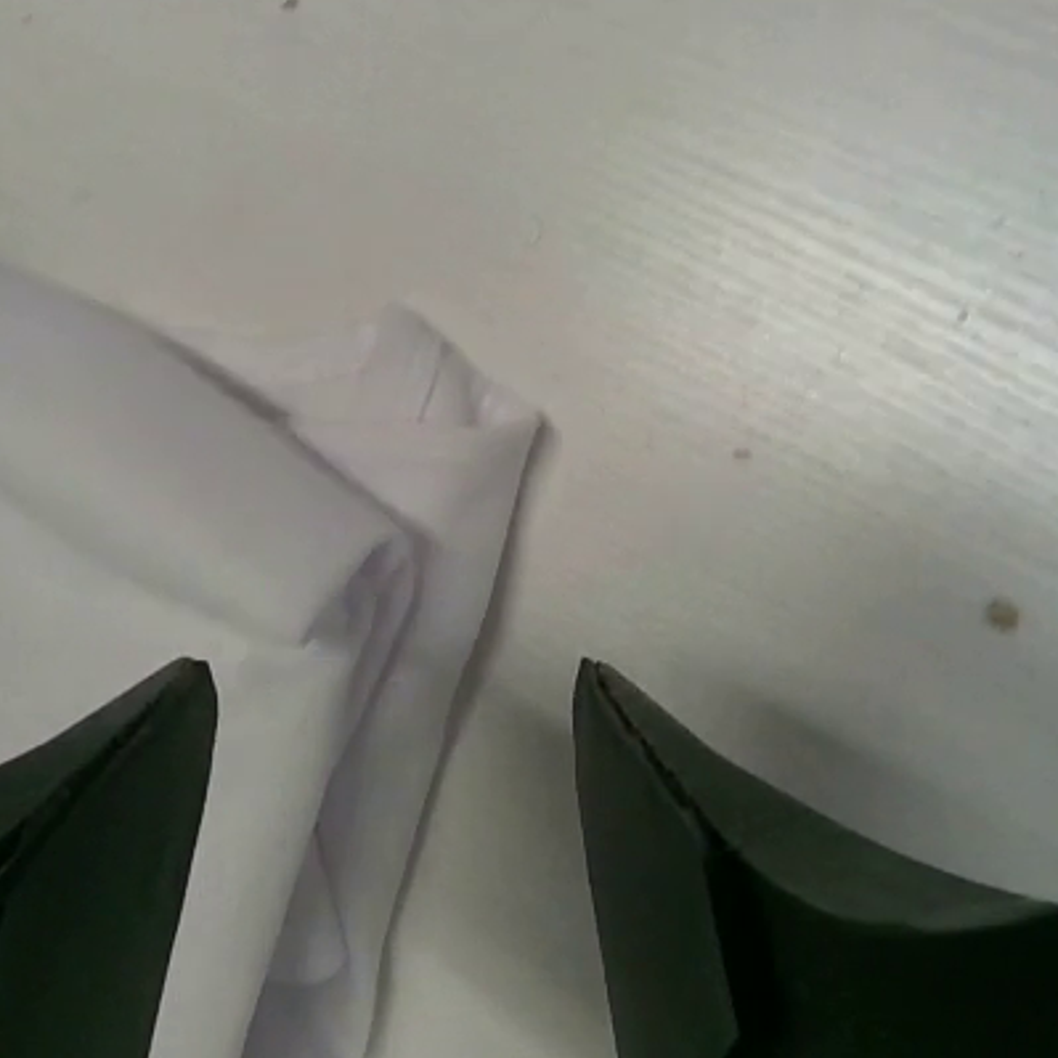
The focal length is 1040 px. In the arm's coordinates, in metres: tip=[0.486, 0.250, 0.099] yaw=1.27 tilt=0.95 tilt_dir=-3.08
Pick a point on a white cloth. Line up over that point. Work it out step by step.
White cloth: at (1, 502)
Spot straight below the gripper: (577, 639)
Gap right in the picture ≈ -0.136 m
Gap up in the picture ≈ 0.030 m
Picture right, in the arm's axes = (cos(yaw), sin(yaw)) = (cos(1.27), sin(1.27)) = (0.296, 0.955)
Picture up, in the arm's axes = (-sin(yaw), cos(yaw)) = (-0.955, 0.296)
Move = gap right · picture right + gap up · picture up = -0.136 · (0.296, 0.955) + 0.030 · (-0.955, 0.296) = (-0.069, -0.121) m
New position = tip + move = (0.486, 0.250) + (-0.069, -0.121) = (0.417, 0.129) m
Distance to move = √((-0.069)² + (-0.121)²) = 0.139 m
Lined up before the move (within 0.02 m)? 0.139 ≥ 0.02, so no
